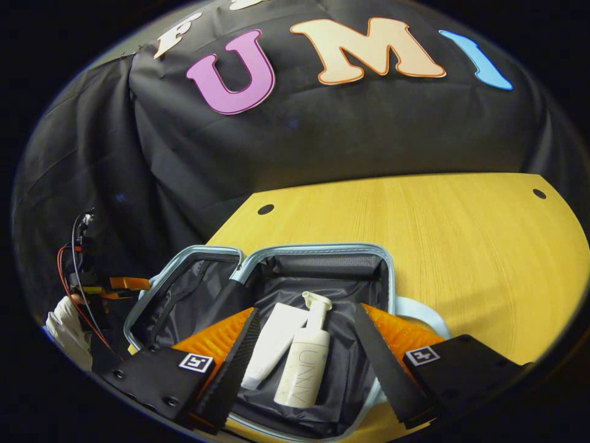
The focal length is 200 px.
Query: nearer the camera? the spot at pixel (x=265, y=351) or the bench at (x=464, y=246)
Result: The nearer one is the spot at pixel (x=265, y=351).
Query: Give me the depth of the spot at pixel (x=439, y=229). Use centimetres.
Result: About 32.1cm from the camera.
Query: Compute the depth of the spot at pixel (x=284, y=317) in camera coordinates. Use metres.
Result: Looks like 0.254m.
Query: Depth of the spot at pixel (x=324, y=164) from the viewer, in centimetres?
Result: Its depth is about 57.5cm.
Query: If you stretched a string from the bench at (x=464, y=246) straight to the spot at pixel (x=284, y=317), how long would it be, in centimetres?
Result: My estimate is 34.7cm.
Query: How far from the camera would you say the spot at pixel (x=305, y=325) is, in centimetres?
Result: It's 23.4cm away.
